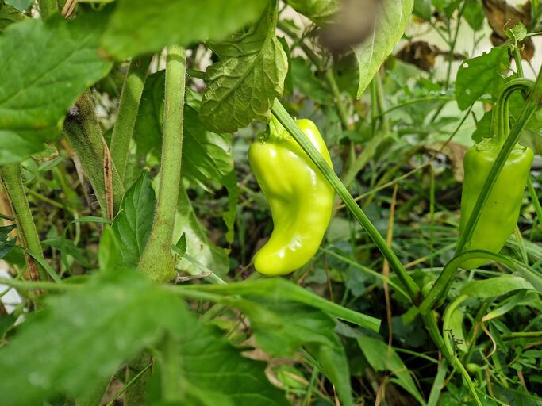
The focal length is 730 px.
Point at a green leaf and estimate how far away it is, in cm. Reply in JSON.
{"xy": [290, 295], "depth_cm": 35.5}
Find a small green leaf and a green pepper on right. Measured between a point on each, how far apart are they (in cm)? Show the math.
Small green leaf: at (135, 220), depth ≈ 49.1 cm
Green pepper on right: at (497, 198), depth ≈ 54.3 cm
Gap in the image plane ≈ 26.0 cm
Depth gap = 54.3 − 49.1 = 5.2 cm
Distance = √(gap in the image plane² + depth gap²) = √(26.0² + 5.2²) = 26.5 cm
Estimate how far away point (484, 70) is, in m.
0.59
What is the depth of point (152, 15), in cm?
33.6
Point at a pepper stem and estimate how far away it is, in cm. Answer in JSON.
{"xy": [503, 109], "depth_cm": 53.5}
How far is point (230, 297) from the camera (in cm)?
37.3
